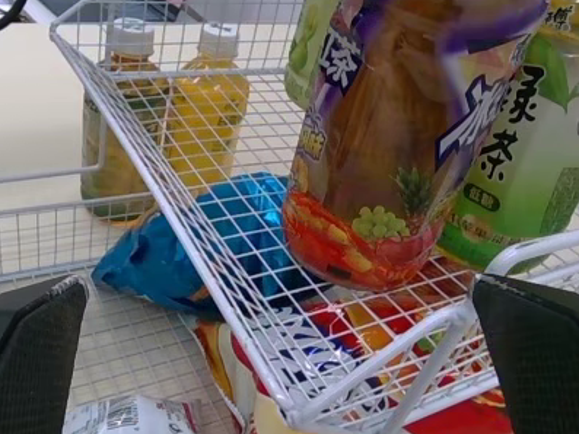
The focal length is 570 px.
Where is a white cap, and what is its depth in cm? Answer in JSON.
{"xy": [218, 41], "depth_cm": 39.4}
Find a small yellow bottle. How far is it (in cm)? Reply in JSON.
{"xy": [209, 102], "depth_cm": 40.2}
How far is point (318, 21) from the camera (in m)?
0.319
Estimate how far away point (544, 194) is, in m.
0.225
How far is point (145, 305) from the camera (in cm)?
38.8
